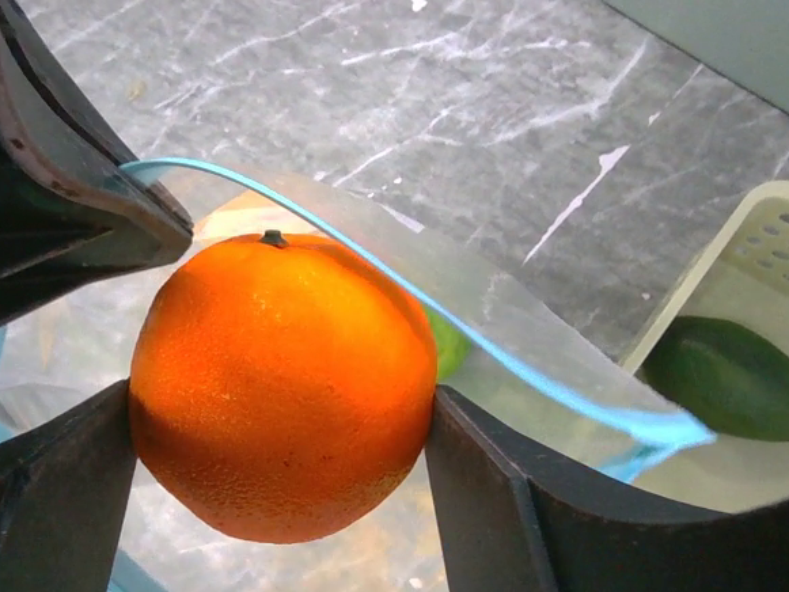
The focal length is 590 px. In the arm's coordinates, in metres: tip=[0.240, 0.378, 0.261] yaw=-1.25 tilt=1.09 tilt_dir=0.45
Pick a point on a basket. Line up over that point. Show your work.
Basket: at (778, 277)
Spot straight below the gripper: (285, 397)
Error right in the picture ≈ 0.221 m
Error up in the picture ≈ 0.079 m
Picture right, in the arm's axes = (cos(yaw), sin(yaw)) = (cos(-1.25), sin(-1.25)) = (0.315, -0.949)
Picture up, in the arm's axes = (-sin(yaw), cos(yaw)) = (0.949, 0.315)
Move = error right * picture right + error up * picture up = 0.221 * (0.315, -0.949) + 0.079 * (0.949, 0.315) = (0.145, -0.185) m
New position = tip + move = (0.240, 0.378) + (0.145, -0.185) = (0.385, 0.193) m
Length of the move = sqrt(0.145^2 + (-0.185)^2) = 0.235 m
Lined up before moving (within 0.02 m)? 0.235 >= 0.02, so no
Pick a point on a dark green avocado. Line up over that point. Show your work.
Dark green avocado: at (714, 367)
Spot straight below the gripper: (285, 397)
Error right in the picture ≈ 0.166 m
Error up in the picture ≈ 0.025 m
Picture right, in the arm's axes = (cos(yaw), sin(yaw)) = (cos(-1.25), sin(-1.25)) = (0.315, -0.949)
Picture up, in the arm's axes = (-sin(yaw), cos(yaw)) = (0.949, 0.315)
Move = error right * picture right + error up * picture up = 0.166 * (0.315, -0.949) + 0.025 * (0.949, 0.315) = (0.076, -0.150) m
New position = tip + move = (0.240, 0.378) + (0.076, -0.150) = (0.316, 0.228) m
Length of the move = sqrt(0.076^2 + (-0.150)^2) = 0.168 m
Lined up before moving (within 0.02 m)? 0.168 >= 0.02, so no
